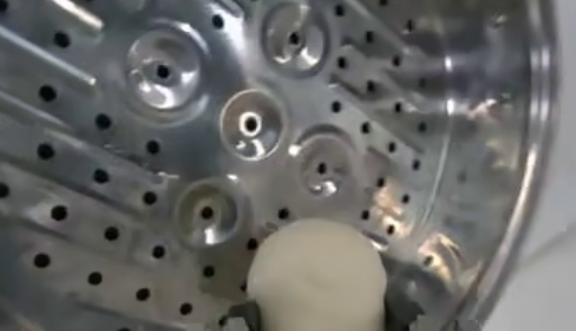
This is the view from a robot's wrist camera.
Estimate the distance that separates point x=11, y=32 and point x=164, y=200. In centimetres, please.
9.3 centimetres
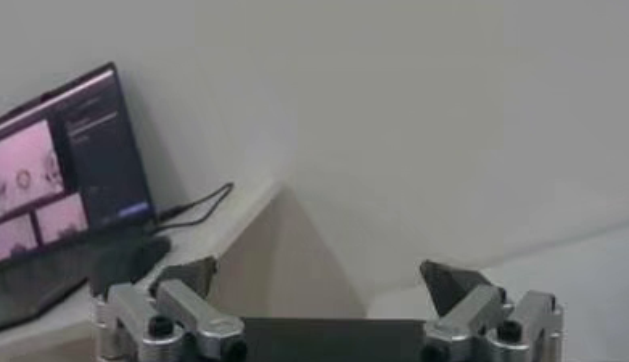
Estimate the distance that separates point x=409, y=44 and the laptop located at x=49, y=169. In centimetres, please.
59.5 centimetres
